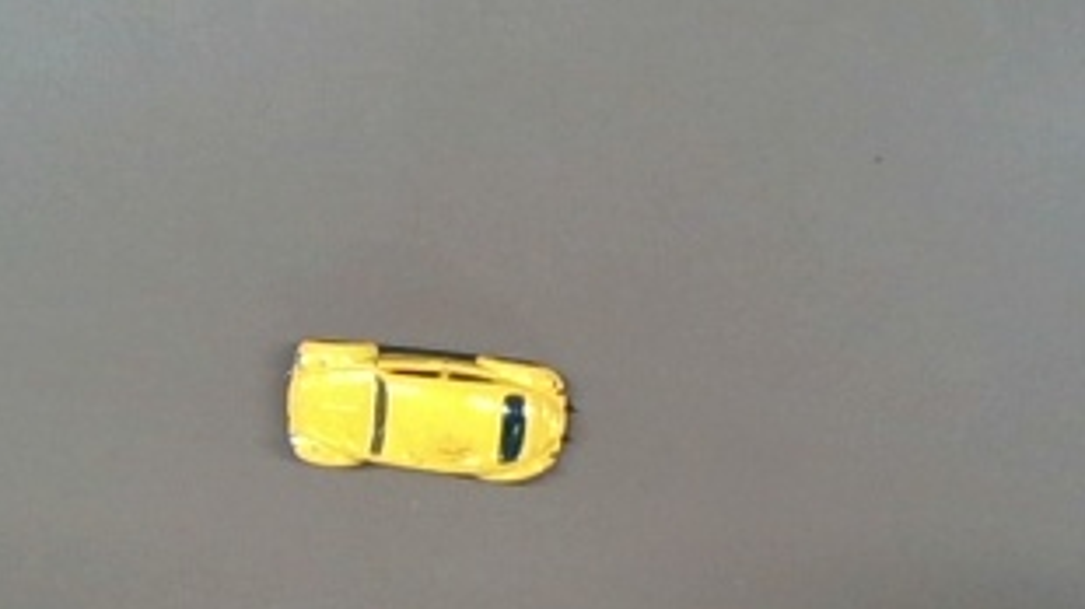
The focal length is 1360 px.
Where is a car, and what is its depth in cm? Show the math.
Location: (425, 411)
Edge pixels: (284, 400), (570, 426)
Size in pixels = √((570 - 284)² + (426 - 400)²) = 287 px
True size ≈ 10.8 cm
Distance from the camera = focal length · true size / size in pixels = 1360 · 10.8 / 287 = 51.2 cm
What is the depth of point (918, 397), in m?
0.523
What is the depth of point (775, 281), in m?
0.515
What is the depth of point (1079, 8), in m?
0.488
